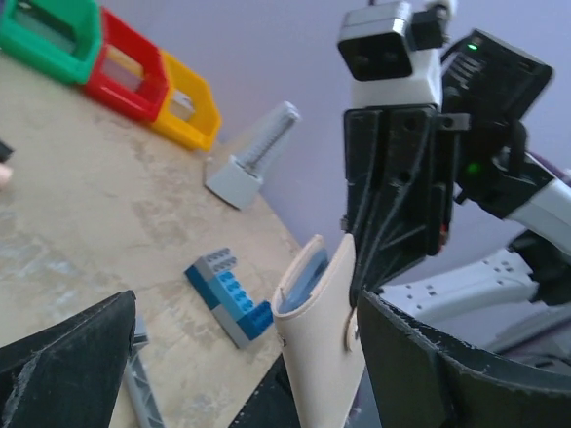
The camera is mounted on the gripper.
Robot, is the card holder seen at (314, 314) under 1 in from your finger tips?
no
